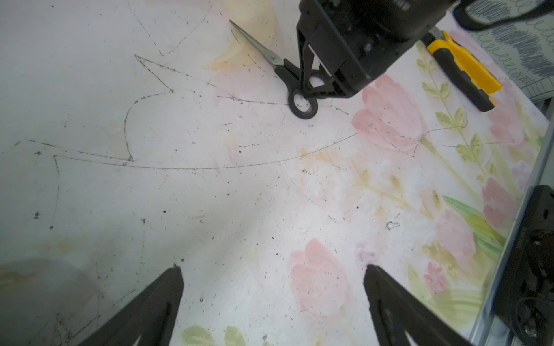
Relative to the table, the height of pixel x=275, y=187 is 0 millimeters.
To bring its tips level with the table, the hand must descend 84 millimeters.
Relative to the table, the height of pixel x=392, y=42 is 106 millimeters.
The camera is 186 millimeters above the table.
